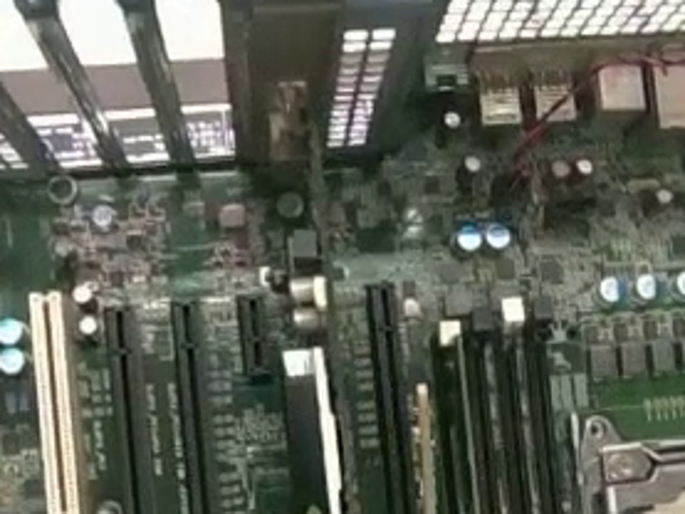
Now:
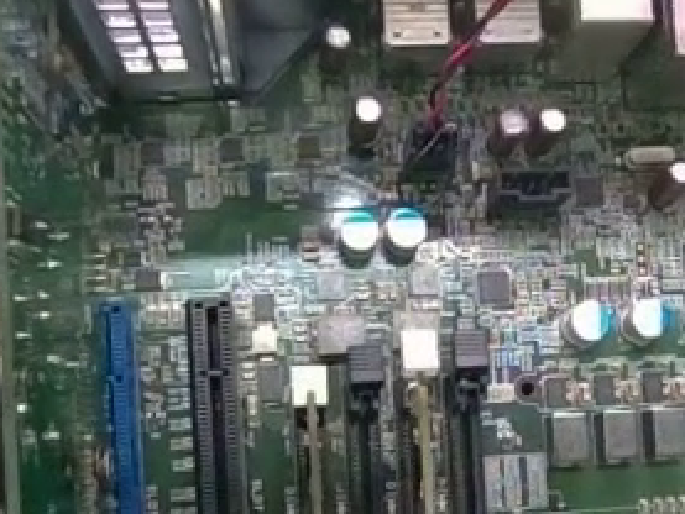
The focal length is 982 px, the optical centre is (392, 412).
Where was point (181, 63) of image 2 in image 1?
[362, 140]
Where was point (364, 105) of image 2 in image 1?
[470, 161]
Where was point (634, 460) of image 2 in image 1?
[640, 376]
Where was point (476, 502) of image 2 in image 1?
[546, 405]
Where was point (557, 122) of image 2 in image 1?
[587, 167]
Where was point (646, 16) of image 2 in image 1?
[640, 106]
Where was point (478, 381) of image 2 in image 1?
[547, 328]
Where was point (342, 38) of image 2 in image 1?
[454, 120]
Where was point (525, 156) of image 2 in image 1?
[566, 187]
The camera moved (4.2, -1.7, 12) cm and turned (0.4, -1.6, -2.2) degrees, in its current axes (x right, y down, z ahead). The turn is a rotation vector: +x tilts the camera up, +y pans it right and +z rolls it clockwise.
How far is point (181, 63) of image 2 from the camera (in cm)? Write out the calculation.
Same point in image 1: (362, 140)
Lens distortion: small
With the camera's turn undone = (362, 140) rotated by (-0.4, 1.6, 2.2) degrees = (400, 147)
Disparity in x = 400 − 181 = 219 px
Pixels from centre = 400 − 392 = 8 px
Depth = (focal length × move right − pixels from centre × move ahead) ÷ disparity = (982 × 4.2 − 8 × 12) ÷ 219 = (4124.4 − 96) ÷ 219 = 4028.4 ÷ 219 = 18.4 cm
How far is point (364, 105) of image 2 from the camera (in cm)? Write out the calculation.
Same point in image 1: (470, 161)
Lens distortion: small
With the camera's turn undone = (470, 161) rotated by (-0.4, 1.6, 2.2) degrees = (507, 171)
Disparity in x = 507 − 364 = 143 px
Pixels from centre = 507 − 392 = 115 px
Depth = (focal length × move right − pixels from centre × move ahead) ÷ disparity = (982 × 4.2 − 115 × 12) ÷ 143 = (4124.4 − 1380) ÷ 143 = 2744.4 ÷ 143 = 19.2 cm
